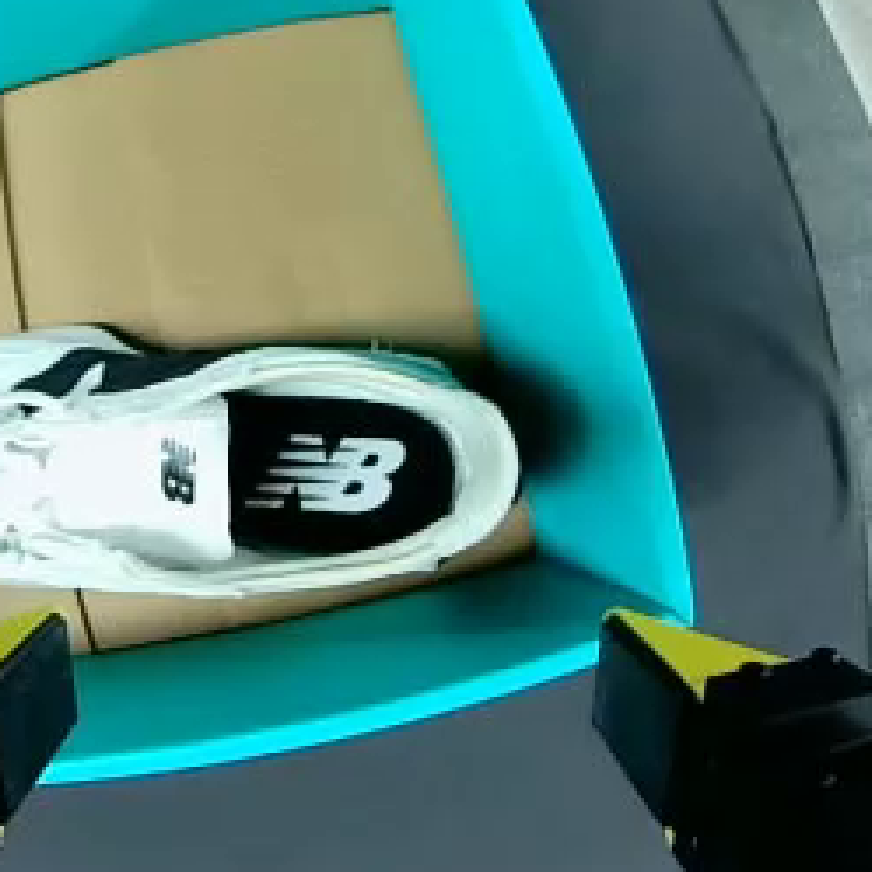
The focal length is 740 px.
(1) Teleop here, how wide is the tongue at (138, 488) so I can set the jaws?
Solution: 4.4 cm
(2) Which one is deeper in the image, the dark insole at (334, 474) or the shoe at (68, 457)?
Solution: the dark insole
(3) The shoebox at (218, 89) or the tongue at (138, 488): which one is nearer the camera?
Solution: the tongue
